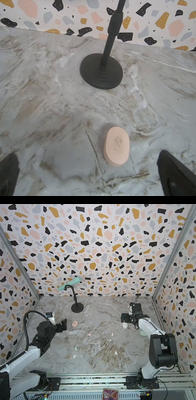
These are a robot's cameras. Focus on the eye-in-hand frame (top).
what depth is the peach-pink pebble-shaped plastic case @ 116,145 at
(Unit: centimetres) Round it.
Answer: 24cm.
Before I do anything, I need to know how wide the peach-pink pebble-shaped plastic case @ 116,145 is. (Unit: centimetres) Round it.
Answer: 4cm.
